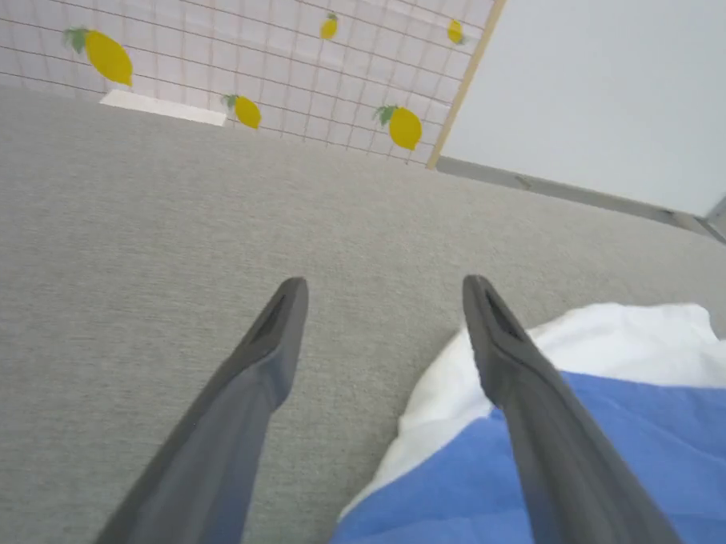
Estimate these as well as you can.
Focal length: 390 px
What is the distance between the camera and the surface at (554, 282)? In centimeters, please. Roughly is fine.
28 centimeters.
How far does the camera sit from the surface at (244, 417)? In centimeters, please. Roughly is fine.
7 centimeters.
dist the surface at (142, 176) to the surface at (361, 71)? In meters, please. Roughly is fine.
0.63 meters.
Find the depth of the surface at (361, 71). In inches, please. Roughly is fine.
30 inches.
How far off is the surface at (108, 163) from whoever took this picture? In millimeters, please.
243 millimeters.
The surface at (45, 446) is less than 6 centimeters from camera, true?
No.
